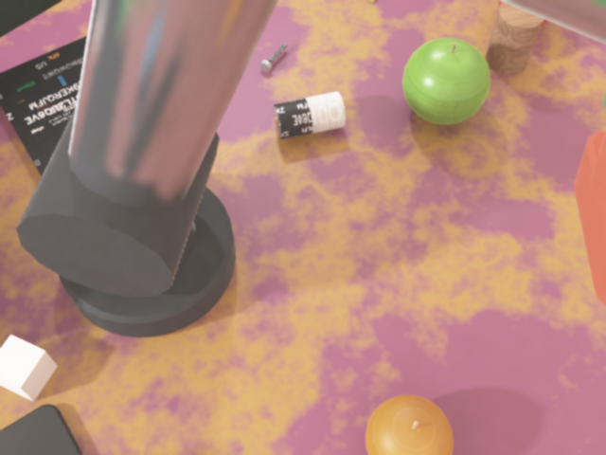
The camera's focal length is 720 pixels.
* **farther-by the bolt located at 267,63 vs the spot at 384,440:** 9.1 inches
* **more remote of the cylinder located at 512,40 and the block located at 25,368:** the cylinder
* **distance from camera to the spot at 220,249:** 22.6 inches
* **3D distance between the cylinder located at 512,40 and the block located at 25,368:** 20.1 inches
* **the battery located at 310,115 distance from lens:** 25.8 inches
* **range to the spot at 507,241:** 24.3 inches
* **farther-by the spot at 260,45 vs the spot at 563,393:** 7.6 inches
